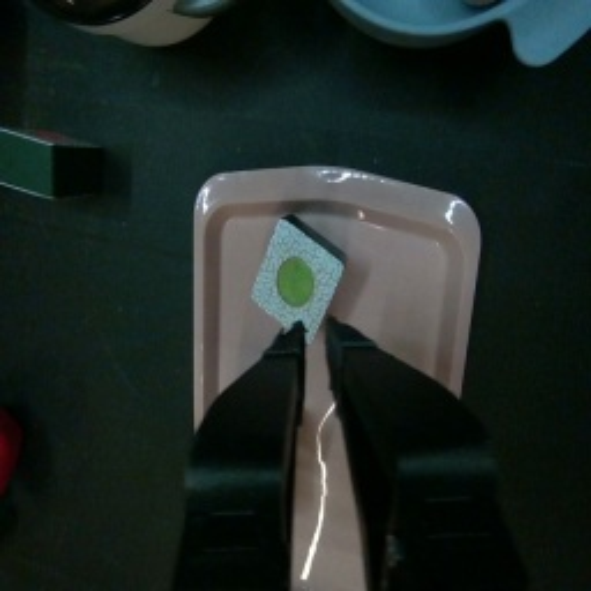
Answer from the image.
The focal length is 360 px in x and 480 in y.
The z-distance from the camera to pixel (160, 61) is 18.9 centimetres.
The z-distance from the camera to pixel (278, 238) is 17.0 centimetres.
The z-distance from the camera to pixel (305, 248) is 16.8 centimetres.
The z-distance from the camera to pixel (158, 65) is 19.0 centimetres.
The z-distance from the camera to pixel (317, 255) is 16.7 centimetres.
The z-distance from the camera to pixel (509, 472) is 18.7 centimetres.
